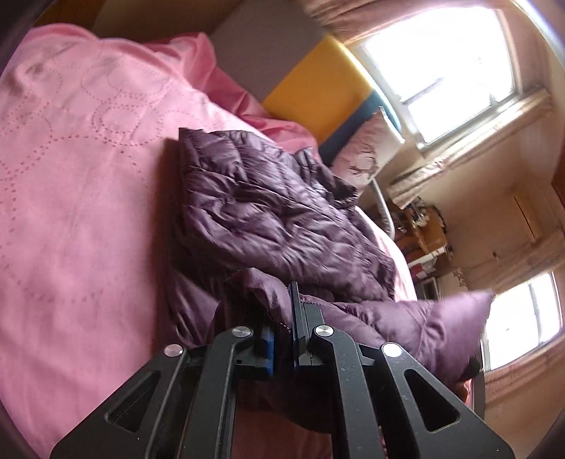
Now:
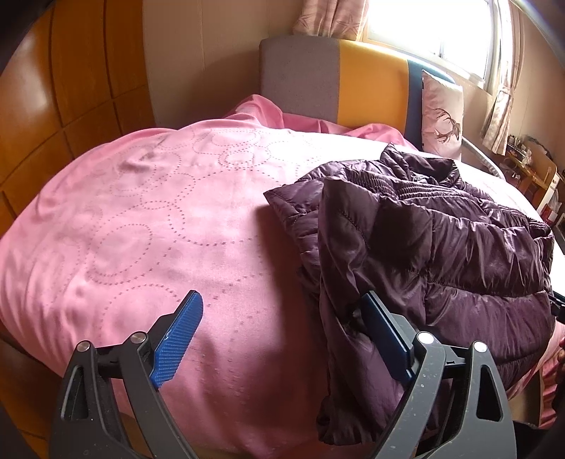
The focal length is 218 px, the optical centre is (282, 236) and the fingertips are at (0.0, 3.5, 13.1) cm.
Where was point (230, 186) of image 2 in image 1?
[84, 170]
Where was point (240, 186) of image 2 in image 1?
[97, 176]
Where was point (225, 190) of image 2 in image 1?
[76, 177]
